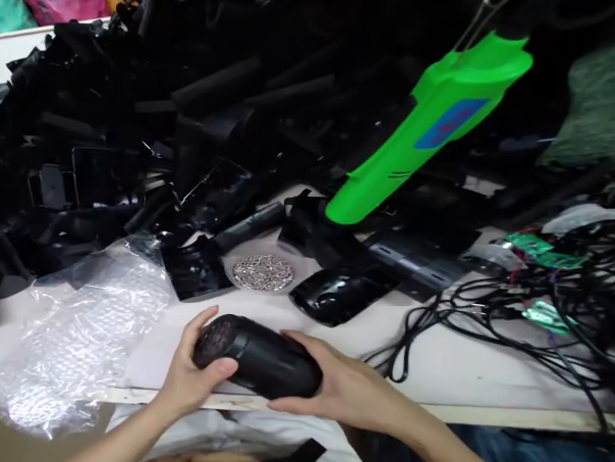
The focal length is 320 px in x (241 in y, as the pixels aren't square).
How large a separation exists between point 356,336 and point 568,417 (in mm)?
203

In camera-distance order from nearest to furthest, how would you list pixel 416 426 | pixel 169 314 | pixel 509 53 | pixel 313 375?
pixel 509 53
pixel 416 426
pixel 313 375
pixel 169 314

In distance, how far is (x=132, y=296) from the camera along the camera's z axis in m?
0.366

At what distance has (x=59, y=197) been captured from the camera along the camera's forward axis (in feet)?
1.214

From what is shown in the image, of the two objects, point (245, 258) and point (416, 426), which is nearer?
point (416, 426)

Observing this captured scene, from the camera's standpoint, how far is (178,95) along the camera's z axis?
37.4 centimetres

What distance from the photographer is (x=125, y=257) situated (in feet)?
1.182

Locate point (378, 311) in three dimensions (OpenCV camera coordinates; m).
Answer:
(0.084, 0.134, 0.448)

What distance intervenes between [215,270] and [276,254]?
8.8 cm

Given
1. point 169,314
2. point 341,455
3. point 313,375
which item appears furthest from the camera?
point 341,455

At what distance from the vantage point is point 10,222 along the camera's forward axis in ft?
1.346

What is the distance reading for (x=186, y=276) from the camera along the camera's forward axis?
41.2 cm

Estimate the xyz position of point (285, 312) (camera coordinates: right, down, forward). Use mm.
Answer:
(-25, 137, 415)

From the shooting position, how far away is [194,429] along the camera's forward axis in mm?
421

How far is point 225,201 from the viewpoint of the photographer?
1.520 ft

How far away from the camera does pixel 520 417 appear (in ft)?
1.289

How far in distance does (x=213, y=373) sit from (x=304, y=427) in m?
0.288

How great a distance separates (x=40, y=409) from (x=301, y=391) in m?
0.294

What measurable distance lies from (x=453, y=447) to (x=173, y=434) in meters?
0.357

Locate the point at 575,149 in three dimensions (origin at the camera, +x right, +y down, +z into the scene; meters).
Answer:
(0.279, -0.113, 0.526)

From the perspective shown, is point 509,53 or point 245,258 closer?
point 509,53

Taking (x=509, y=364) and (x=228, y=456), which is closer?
(x=228, y=456)

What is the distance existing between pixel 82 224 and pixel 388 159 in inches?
14.88
